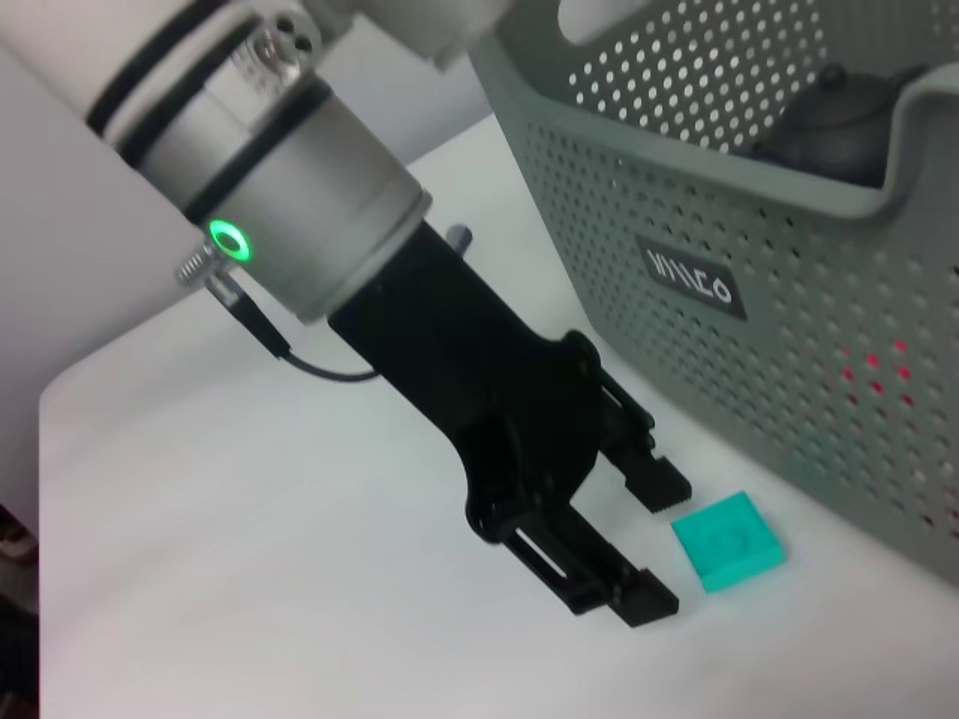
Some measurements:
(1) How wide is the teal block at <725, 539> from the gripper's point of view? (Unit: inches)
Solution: roughly 1.2 inches
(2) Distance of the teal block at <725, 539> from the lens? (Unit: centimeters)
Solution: Looks like 33.4 centimeters.
